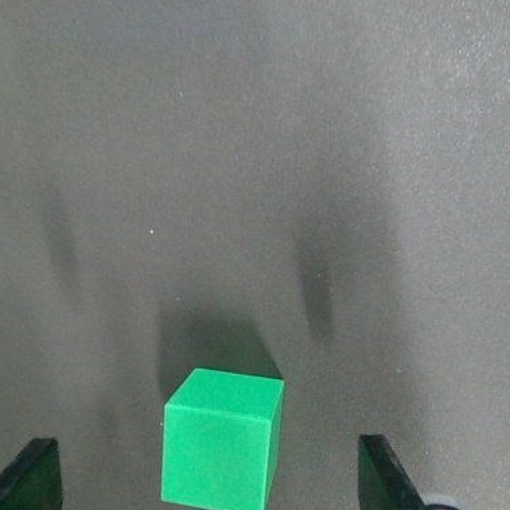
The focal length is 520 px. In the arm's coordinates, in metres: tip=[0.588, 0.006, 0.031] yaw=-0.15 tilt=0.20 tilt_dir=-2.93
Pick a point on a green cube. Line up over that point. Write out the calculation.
Green cube: at (222, 416)
Going straight down, the gripper lands at: (214, 464)
Error right in the picture ≈ 0.003 m
Error up in the picture ≈ 0.016 m
Picture right, in the arm's axes = (cos(yaw), sin(yaw)) = (cos(-0.15), sin(-0.15)) = (0.989, -0.149)
Picture up, in the arm's axes = (-sin(yaw), cos(yaw)) = (0.149, 0.989)
Move = error right * picture right + error up * picture up = 0.003 * (0.989, -0.149) + 0.016 * (0.149, 0.989) = (0.005, 0.015) m
New position = tip + move = (0.588, 0.006) + (0.005, 0.015) = (0.593, 0.021) m
Distance to move = sqrt(0.005^2 + 0.015^2) = 0.016 m
Lined up before moving (within 0.02 m)? 0.016 < 0.02, so yes
